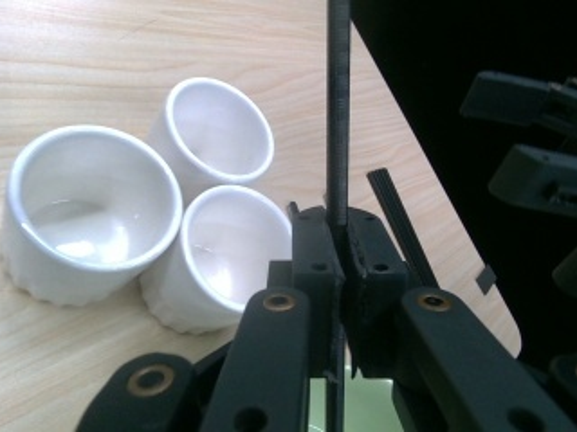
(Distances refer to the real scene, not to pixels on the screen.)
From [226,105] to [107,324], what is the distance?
134 millimetres

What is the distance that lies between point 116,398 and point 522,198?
15.8cm

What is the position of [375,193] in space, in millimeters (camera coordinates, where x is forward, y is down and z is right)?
(386, -22, 87)

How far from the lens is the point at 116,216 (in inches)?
8.33

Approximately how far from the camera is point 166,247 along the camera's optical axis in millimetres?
161

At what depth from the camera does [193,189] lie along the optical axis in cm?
19.5

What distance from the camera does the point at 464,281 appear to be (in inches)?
16.60

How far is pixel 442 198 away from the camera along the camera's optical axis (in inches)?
18.37

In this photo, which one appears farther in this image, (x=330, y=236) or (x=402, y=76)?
(x=402, y=76)

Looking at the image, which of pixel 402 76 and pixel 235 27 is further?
pixel 402 76

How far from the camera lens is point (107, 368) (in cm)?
19.2

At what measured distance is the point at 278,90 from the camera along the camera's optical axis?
1.179 ft

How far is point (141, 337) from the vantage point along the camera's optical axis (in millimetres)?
206

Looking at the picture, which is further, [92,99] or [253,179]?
[92,99]

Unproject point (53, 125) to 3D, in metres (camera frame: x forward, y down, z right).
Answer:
(0.223, -0.052, -0.134)

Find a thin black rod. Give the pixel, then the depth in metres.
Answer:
(338,108), 0.092 metres

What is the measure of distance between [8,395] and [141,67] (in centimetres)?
21.2

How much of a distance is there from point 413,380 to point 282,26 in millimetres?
405
